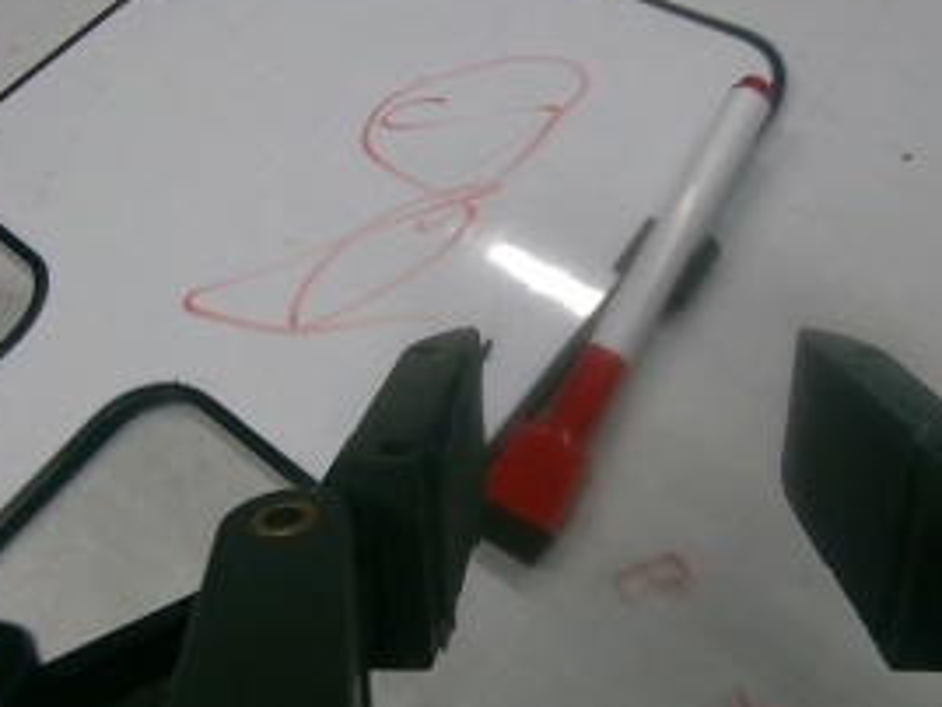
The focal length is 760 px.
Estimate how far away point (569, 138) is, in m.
0.195
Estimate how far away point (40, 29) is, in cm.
25.1
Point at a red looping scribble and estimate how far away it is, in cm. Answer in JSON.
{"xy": [460, 127], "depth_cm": 20.1}
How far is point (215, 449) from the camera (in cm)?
17.1
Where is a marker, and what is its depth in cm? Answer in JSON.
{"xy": [537, 467], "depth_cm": 15.0}
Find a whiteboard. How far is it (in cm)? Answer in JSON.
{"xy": [344, 155], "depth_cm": 20.2}
